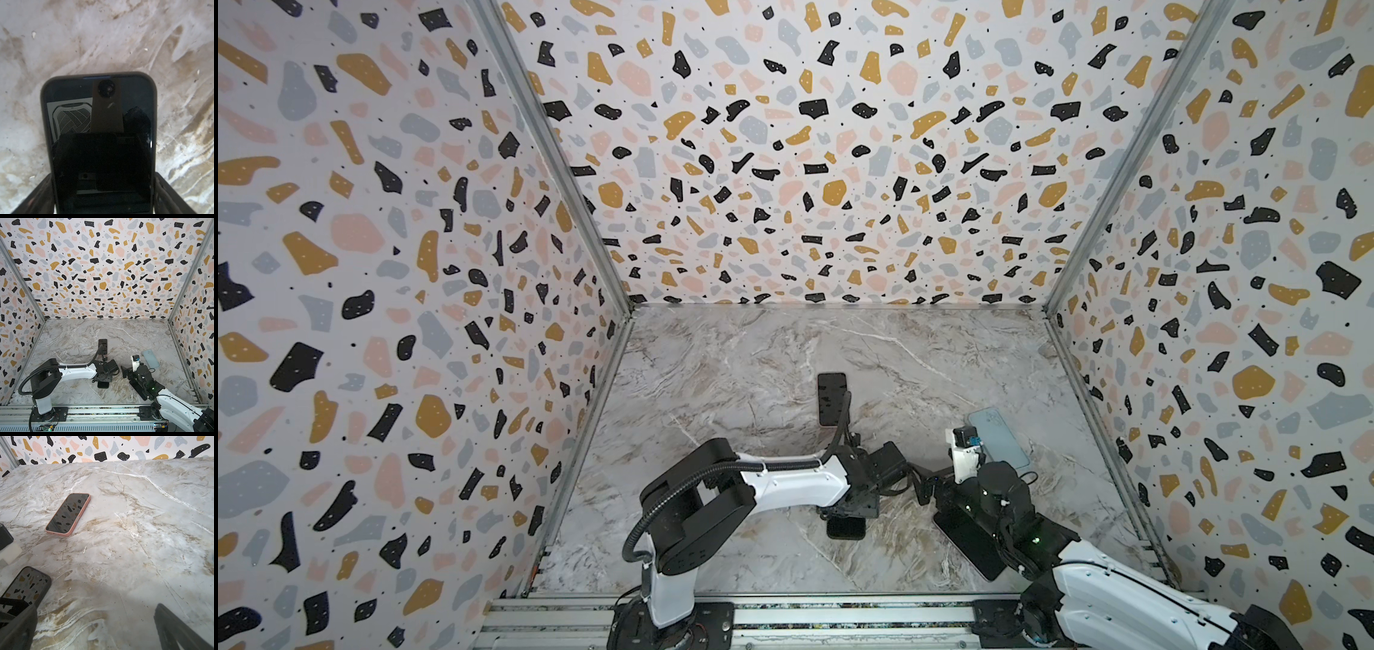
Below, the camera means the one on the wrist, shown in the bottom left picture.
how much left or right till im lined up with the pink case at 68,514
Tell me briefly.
0.070 m left or so.
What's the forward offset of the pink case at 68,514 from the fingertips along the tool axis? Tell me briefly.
That'd be 0.248 m.
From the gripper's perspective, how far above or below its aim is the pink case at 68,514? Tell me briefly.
I'd say 0.006 m up.
